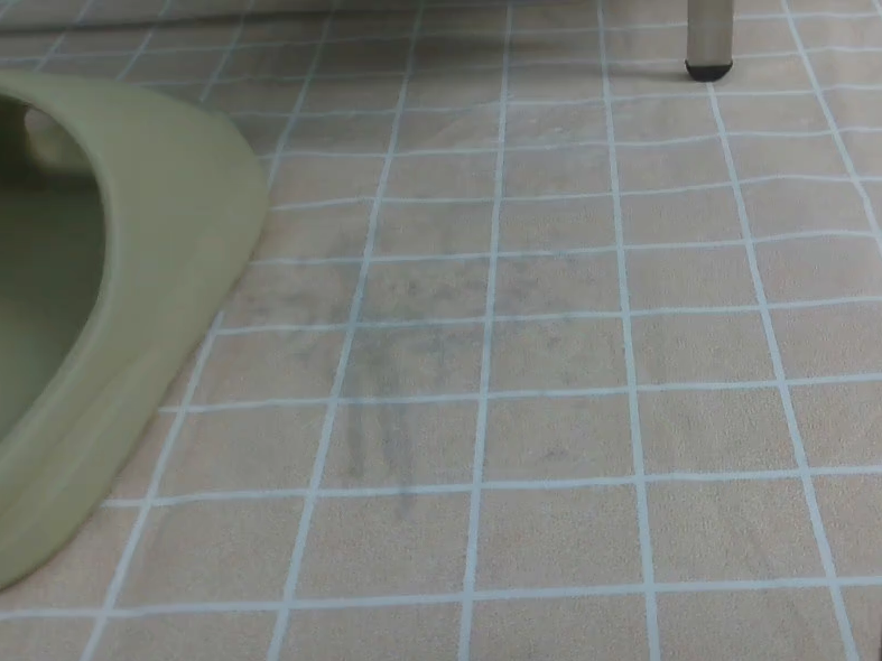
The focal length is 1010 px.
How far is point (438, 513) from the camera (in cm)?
29.7
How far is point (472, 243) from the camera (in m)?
0.40
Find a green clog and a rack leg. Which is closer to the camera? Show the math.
Green clog: pixel (5, 337), depth: about 33.6 cm
Rack leg: pixel (708, 39), depth: about 47.5 cm
Depths: 33.6 < 47.5
Closer to the camera: green clog
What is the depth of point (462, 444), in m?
0.32
